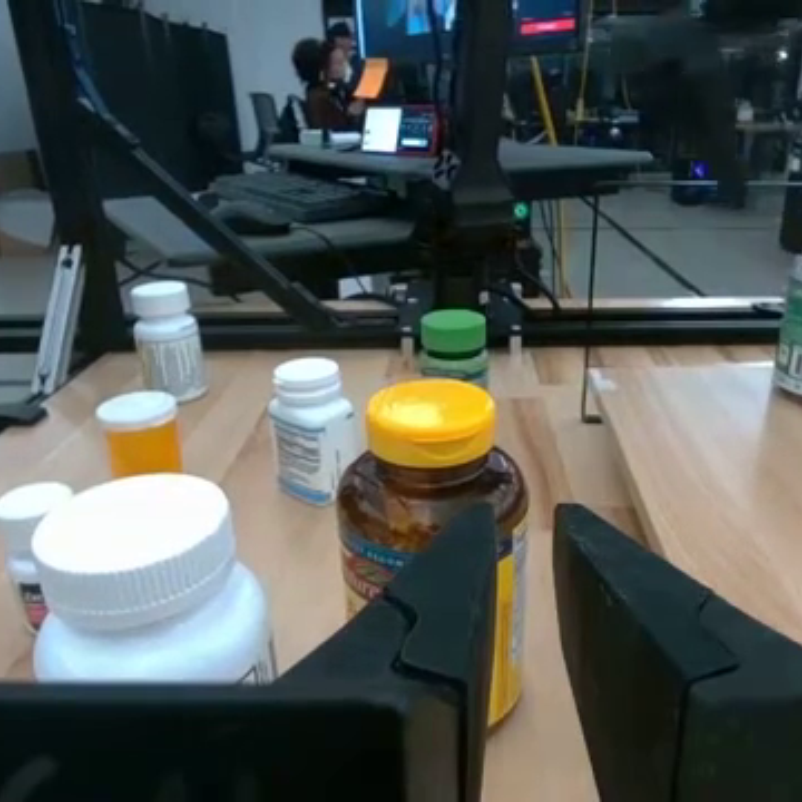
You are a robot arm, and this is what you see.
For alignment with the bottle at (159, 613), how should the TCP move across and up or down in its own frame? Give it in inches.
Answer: Left 3.5 in, then down 2.4 in.
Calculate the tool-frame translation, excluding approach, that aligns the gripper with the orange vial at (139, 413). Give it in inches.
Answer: Left 8.0 in, then down 3.9 in.
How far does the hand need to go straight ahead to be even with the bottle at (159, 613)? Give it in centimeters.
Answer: Roughly 6.0 cm.
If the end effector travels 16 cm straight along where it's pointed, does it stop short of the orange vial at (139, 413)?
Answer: Yes.
